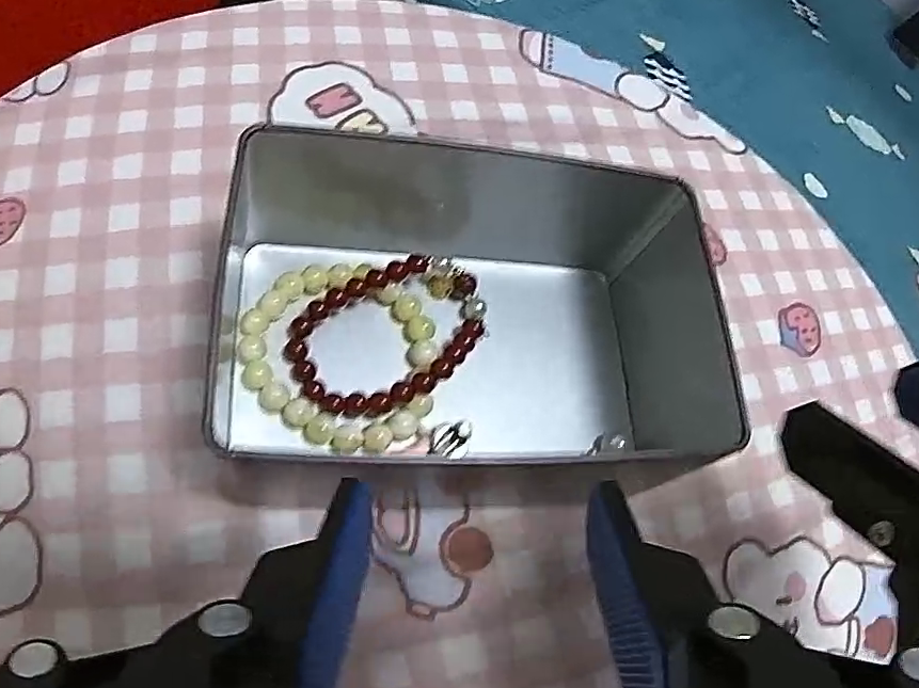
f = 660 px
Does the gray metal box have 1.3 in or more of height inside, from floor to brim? Yes
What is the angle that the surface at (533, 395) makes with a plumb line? 89 deg
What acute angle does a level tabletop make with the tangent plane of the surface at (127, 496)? 0 deg
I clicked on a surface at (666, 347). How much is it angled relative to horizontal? 89 deg
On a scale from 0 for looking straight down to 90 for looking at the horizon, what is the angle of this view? 27 deg
